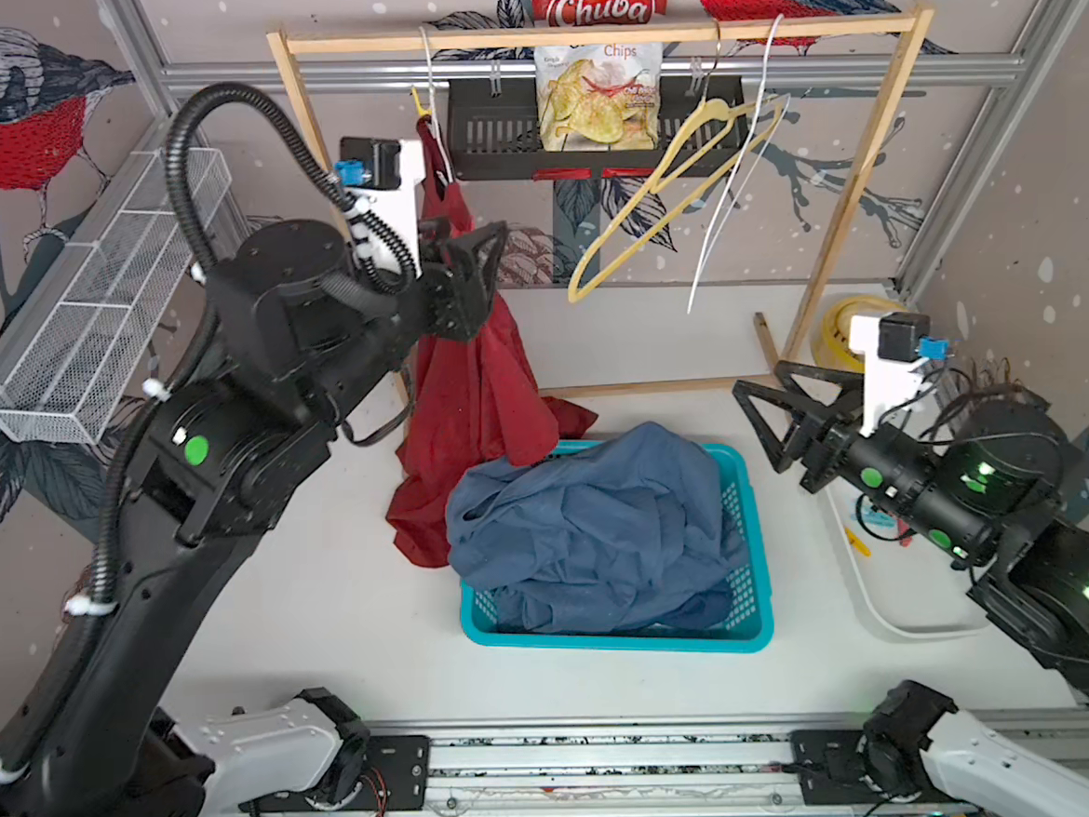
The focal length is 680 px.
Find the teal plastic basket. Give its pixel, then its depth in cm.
(747, 626), 79.3 cm
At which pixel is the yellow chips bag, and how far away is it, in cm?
(590, 96), 87.0 cm
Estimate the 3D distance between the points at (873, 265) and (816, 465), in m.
0.852
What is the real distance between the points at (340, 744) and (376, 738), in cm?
14.2
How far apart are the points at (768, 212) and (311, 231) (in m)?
0.981
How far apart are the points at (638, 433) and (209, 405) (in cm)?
59.7
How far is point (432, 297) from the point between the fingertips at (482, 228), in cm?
10.2
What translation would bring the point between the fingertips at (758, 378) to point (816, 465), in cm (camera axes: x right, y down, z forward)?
2.1, 6.3, -7.9
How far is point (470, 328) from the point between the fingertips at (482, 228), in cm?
11.1
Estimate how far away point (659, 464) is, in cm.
88.5
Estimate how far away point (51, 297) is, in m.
0.722
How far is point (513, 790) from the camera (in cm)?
73.9
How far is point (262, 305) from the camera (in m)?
0.341
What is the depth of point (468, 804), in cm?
73.4
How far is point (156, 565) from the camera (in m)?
0.359
